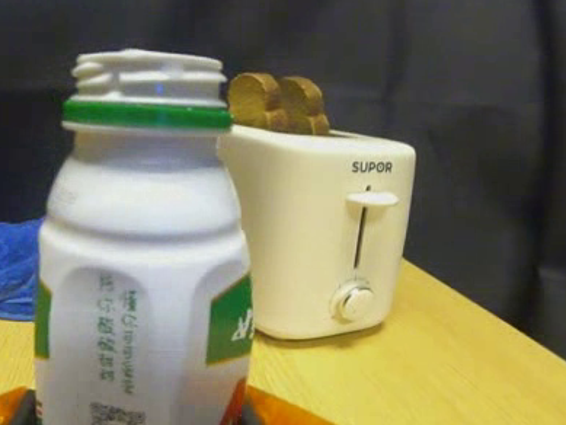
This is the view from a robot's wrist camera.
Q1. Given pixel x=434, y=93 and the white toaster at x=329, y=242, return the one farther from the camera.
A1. pixel x=434, y=93

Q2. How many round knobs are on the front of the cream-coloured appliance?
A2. There is one round knob.

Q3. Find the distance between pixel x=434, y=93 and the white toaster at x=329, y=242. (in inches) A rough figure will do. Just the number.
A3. 15

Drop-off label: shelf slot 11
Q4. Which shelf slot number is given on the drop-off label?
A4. The label gives shelf slot 11.

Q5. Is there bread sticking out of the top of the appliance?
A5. Yes, bread is sticking out of its top.

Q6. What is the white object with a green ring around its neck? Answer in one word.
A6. Bottle

